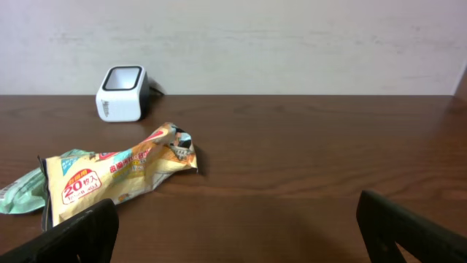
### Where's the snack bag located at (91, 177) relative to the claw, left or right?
left

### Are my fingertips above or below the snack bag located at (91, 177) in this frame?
below

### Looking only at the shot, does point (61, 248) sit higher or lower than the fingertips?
lower

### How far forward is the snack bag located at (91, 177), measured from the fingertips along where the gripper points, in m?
0.137m

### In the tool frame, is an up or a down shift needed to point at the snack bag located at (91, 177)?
down

